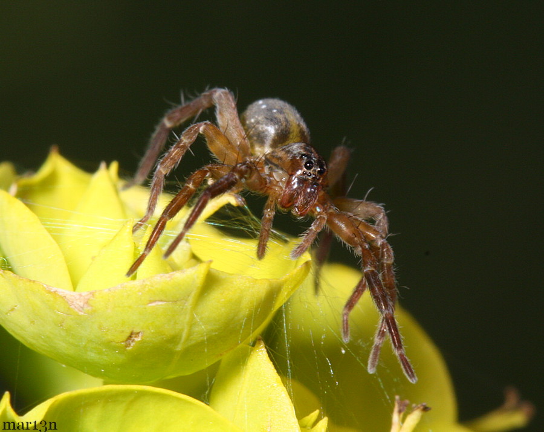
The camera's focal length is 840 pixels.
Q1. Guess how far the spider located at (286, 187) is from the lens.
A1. 2.8 cm.

